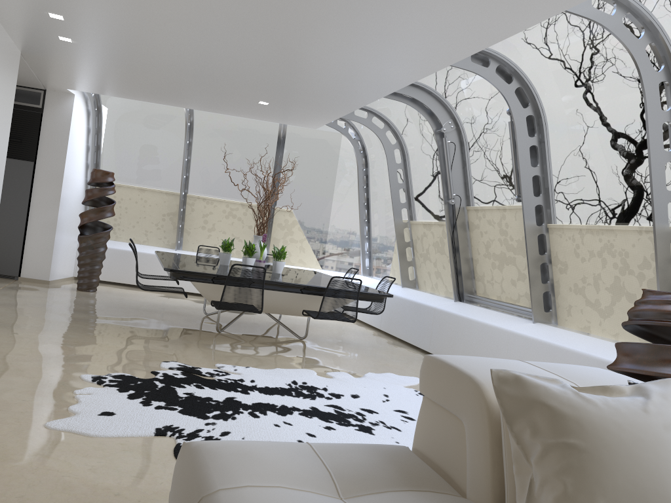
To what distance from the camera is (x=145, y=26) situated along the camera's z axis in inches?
203

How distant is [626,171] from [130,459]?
435 cm

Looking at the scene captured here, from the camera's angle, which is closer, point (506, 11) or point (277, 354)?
point (506, 11)

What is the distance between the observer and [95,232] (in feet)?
29.2

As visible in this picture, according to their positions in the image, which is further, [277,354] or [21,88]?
[21,88]

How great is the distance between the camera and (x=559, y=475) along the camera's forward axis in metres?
1.56

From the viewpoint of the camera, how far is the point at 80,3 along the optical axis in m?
4.82

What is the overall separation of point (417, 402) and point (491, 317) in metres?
1.88

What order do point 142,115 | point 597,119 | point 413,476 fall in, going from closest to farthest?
point 413,476
point 597,119
point 142,115

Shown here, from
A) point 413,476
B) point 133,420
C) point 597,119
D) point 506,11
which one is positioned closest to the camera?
point 413,476

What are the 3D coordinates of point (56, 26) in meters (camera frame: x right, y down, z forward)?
(-2.66, -2.15, 5.54)

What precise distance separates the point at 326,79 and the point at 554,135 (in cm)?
234

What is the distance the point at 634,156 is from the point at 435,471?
371 cm

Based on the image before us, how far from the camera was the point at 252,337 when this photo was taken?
6.83m

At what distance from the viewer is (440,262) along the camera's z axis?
806cm

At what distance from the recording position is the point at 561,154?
5581 millimetres

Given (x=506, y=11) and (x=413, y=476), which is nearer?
(x=413, y=476)

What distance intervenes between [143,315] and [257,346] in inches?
72.5

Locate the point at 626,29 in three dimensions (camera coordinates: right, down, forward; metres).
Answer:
(2.07, -1.58, 4.14)

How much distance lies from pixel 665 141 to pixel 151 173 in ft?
26.2

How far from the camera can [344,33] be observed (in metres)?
4.62

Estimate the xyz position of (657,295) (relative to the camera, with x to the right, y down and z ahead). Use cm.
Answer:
(197, 27, 356)

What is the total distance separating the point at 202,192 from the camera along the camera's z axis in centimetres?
1018
